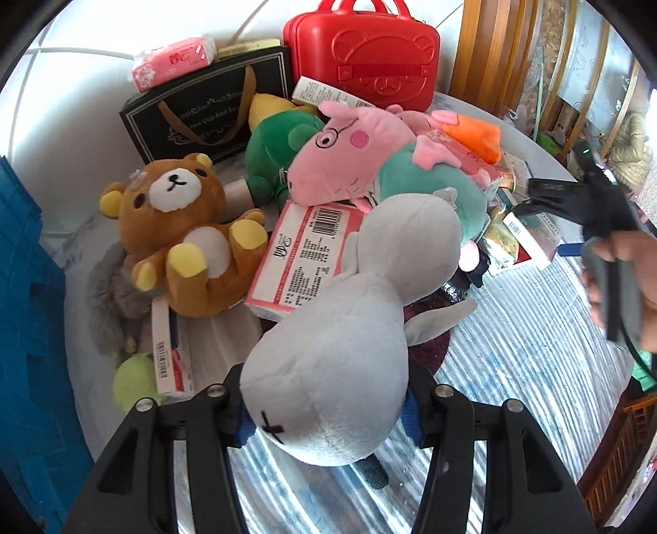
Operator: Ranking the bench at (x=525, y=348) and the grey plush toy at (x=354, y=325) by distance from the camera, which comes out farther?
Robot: the bench
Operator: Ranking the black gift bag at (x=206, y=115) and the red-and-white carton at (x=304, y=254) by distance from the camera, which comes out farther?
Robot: the black gift bag
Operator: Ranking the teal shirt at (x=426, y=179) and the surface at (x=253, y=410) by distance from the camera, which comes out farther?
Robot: the teal shirt at (x=426, y=179)
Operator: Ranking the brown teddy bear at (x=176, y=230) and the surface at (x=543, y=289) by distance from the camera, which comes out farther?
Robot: the surface at (x=543, y=289)
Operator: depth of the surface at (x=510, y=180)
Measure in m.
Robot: around 0.288 m
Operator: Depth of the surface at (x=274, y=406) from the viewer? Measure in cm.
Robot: around 6.1 cm
